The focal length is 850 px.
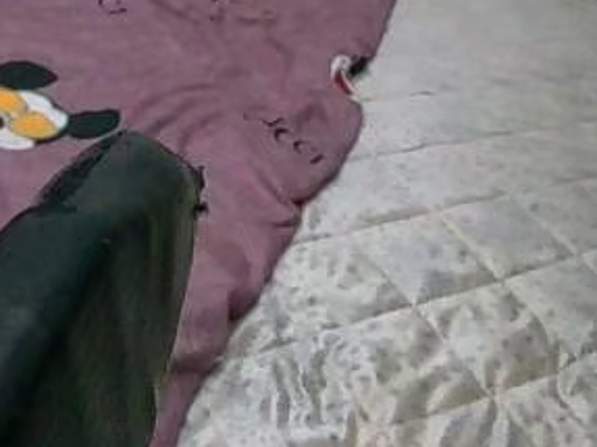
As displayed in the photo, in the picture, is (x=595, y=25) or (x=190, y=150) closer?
(x=190, y=150)

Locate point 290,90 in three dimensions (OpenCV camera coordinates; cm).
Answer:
(-0.7, -13.2, 84.4)

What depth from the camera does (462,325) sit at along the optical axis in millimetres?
659

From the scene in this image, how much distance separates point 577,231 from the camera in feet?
2.56

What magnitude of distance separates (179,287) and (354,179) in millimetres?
693

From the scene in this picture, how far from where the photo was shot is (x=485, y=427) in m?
0.58

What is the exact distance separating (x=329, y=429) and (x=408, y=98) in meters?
0.45

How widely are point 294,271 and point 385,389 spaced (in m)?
0.13

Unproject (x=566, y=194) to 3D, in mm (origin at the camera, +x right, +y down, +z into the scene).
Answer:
(269, -28, 830)

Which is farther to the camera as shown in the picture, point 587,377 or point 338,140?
point 338,140

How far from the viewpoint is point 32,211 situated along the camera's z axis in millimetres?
79

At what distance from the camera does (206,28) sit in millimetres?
910

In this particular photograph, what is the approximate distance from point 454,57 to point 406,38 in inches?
2.53

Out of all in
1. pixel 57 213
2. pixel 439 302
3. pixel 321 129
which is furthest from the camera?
pixel 321 129

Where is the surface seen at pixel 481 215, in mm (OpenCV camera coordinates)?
(170, -7, 776)

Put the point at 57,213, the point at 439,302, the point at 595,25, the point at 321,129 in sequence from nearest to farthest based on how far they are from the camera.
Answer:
the point at 57,213 < the point at 439,302 < the point at 321,129 < the point at 595,25

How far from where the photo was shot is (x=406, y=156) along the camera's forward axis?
2.722 feet

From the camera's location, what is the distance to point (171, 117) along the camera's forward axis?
0.77 m

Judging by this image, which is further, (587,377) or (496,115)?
(496,115)

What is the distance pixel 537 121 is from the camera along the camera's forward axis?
0.94 meters

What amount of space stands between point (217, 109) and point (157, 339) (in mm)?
714

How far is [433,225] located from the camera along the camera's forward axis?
2.469 feet

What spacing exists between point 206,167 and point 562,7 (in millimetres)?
742
